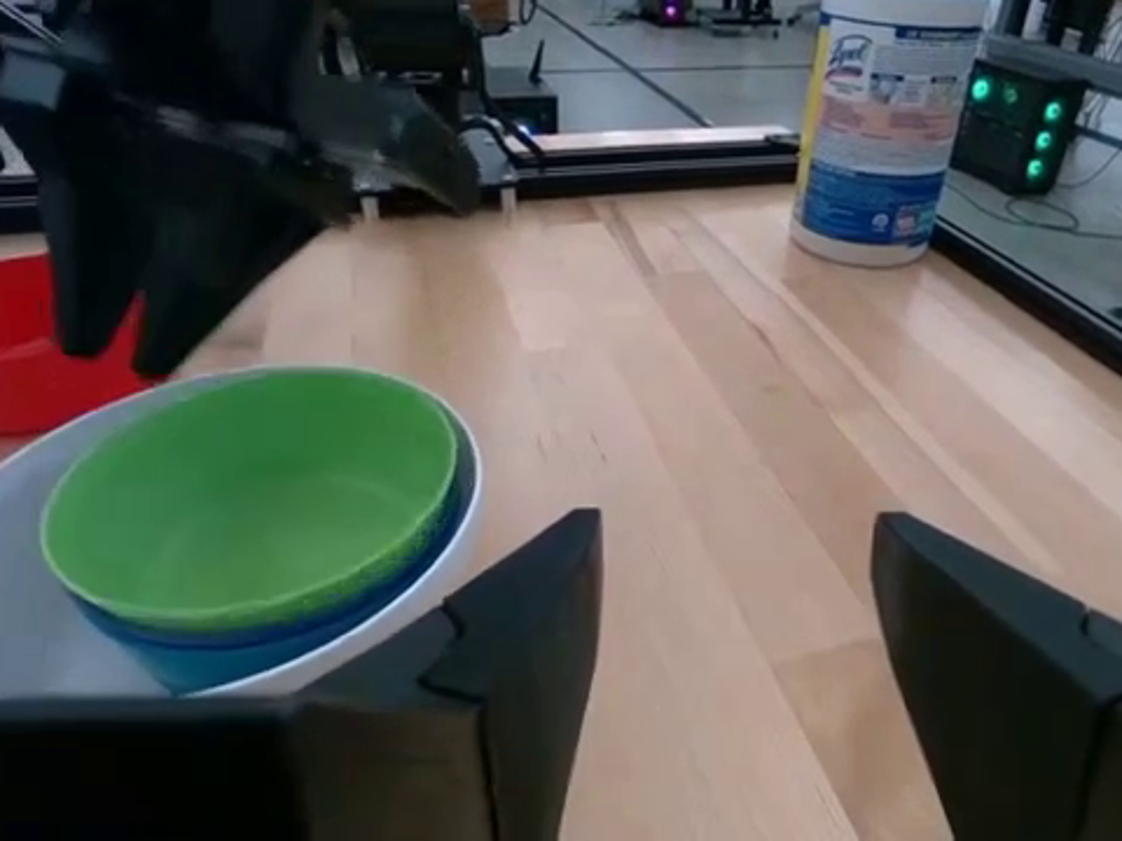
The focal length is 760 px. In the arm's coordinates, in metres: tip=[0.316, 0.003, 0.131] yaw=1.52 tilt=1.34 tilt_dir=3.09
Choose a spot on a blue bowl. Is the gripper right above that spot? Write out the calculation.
Blue bowl: at (237, 650)
Spot straight below the gripper: below the image
Error right in the image: about -0.131 m
Error up in the image: about 0.057 m
Image right, in the arm's axes = (cos(yaw), sin(yaw)) = (cos(1.52), sin(1.52)) = (0.051, 0.999)
Image up, in the arm's axes = (-sin(yaw), cos(yaw)) = (-0.999, 0.051)
Move = error right * image right + error up * image up = -0.131 * (0.051, 0.999) + 0.057 * (-0.999, 0.051) = (-0.064, -0.128) m
Goal = tip + move = (0.316, 0.003) + (-0.064, -0.128) = (0.252, -0.125) m
Distance to move = sqrt((-0.064)^2 + (-0.128)^2) = 0.143 m
Lined up (within 0.02 m)? 0.143 >= 0.02, so no
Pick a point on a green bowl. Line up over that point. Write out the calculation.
Green bowl: at (246, 494)
Spot straight below the gripper: below the image
Error right in the image: about -0.180 m
Error up in the image: about 0.153 m
Image right, in the arm's axes = (cos(yaw), sin(yaw)) = (cos(1.52), sin(1.52)) = (0.051, 0.999)
Image up, in the arm's axes = (-sin(yaw), cos(yaw)) = (-0.999, 0.051)
Move = error right * image right + error up * image up = -0.180 * (0.051, 0.999) + 0.153 * (-0.999, 0.051) = (-0.162, -0.172) m
Goal = tip + move = (0.316, 0.003) + (-0.162, -0.172) = (0.154, -0.169) m
Distance to move = sqrt((-0.162)^2 + (-0.172)^2) = 0.236 m
Lined up already (within 0.02 m)? 0.236 >= 0.02, so no
